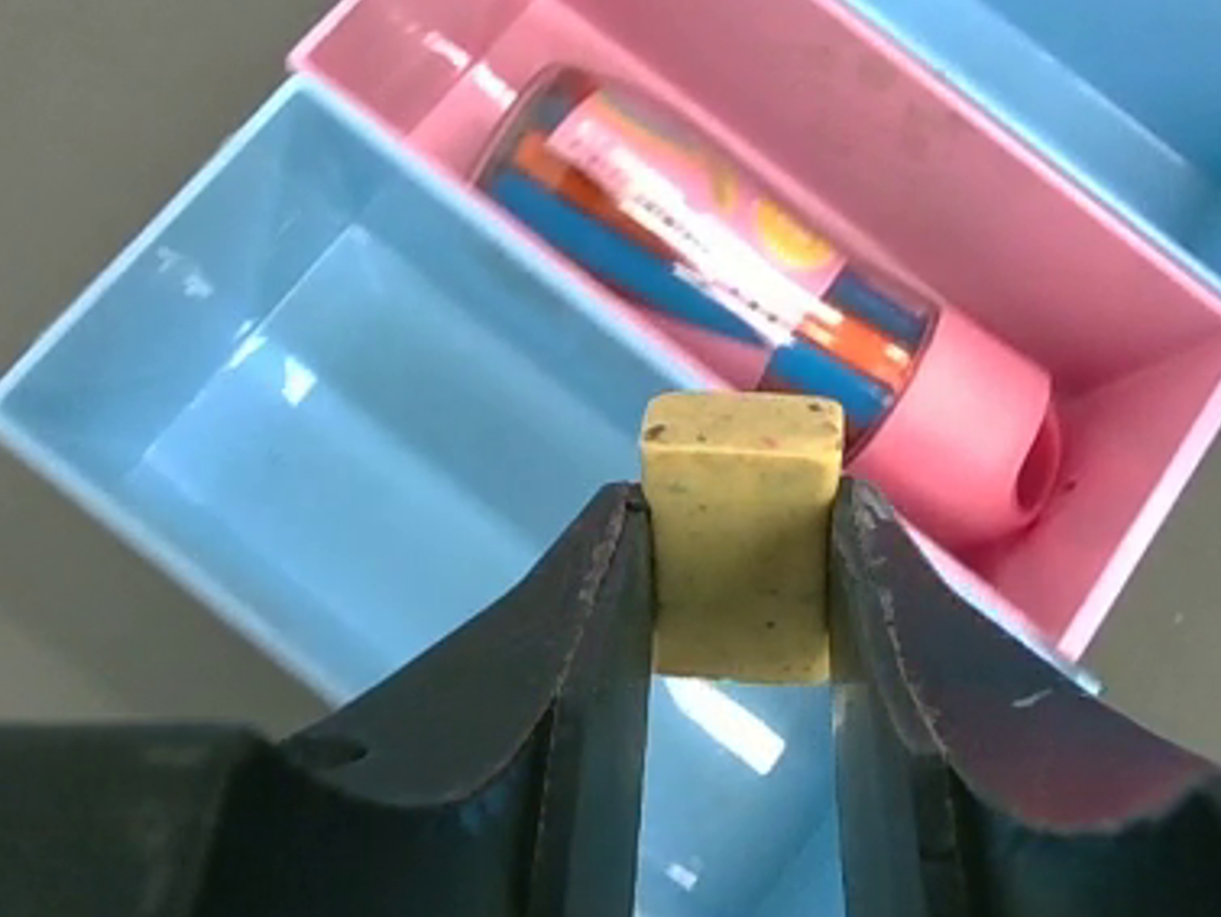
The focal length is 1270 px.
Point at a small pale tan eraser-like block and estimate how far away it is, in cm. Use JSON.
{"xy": [736, 464], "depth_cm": 13.5}
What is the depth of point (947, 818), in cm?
6.2
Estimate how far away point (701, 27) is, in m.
0.267
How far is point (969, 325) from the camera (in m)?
0.260
